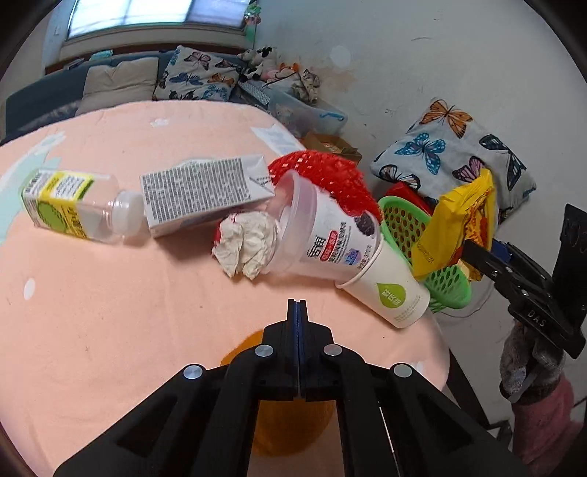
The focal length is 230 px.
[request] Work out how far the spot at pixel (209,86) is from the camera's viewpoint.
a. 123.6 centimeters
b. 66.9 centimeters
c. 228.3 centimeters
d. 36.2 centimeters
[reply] a
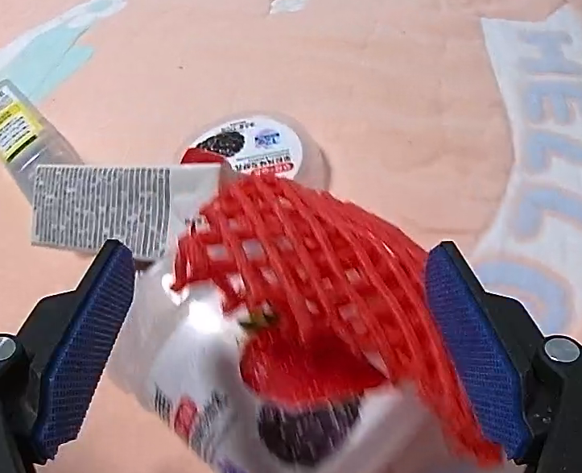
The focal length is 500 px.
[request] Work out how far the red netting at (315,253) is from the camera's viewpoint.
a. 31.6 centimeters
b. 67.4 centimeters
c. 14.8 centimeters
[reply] c
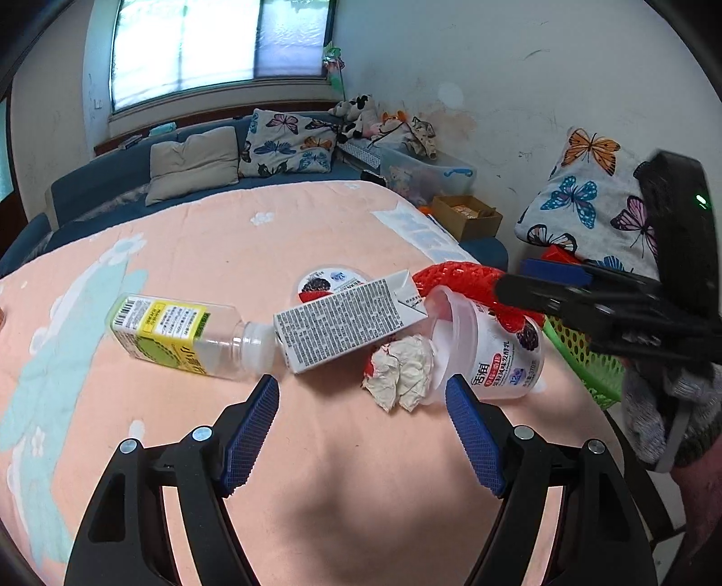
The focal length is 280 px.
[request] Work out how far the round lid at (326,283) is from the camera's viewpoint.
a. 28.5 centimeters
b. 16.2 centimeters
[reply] a
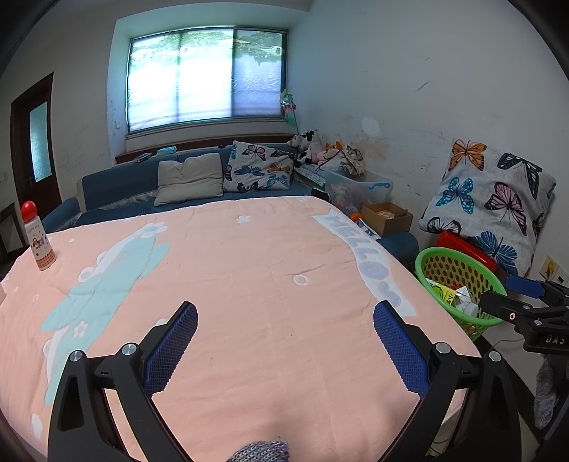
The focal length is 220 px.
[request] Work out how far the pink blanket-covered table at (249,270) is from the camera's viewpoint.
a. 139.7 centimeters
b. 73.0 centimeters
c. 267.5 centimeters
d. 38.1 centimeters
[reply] d
